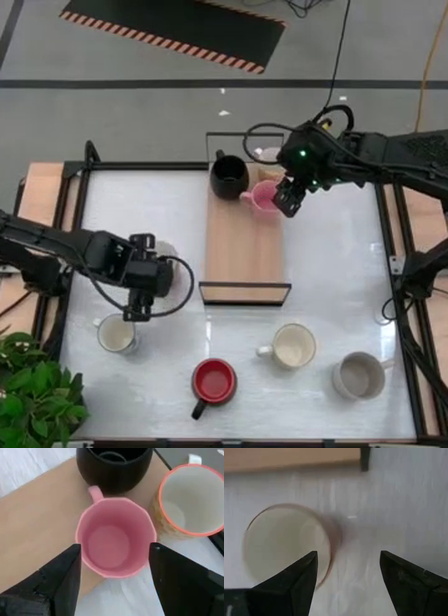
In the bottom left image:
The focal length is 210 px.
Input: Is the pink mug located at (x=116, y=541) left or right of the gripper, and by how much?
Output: Right by 2.3 centimetres.
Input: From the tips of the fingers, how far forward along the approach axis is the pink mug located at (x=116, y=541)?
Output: About 18.4 centimetres.
